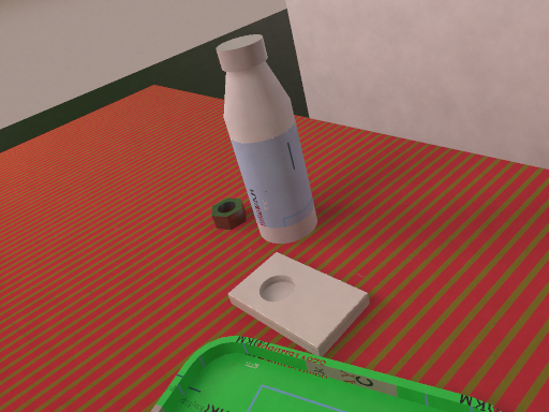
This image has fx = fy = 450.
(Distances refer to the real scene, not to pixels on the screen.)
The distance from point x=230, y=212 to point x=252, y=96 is 0.115 meters.
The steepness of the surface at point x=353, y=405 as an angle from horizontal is 0 deg.
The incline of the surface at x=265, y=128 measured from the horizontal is 90 deg.
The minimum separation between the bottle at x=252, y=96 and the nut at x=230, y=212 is 0.016 meters.
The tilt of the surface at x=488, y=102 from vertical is 0 deg.
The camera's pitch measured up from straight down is 58 deg.
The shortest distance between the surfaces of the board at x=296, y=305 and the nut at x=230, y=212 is 0.064 meters.
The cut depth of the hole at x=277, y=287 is 0.006 meters.
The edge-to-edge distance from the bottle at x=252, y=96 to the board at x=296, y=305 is 0.020 meters.
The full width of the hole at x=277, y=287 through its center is 0.024 meters.
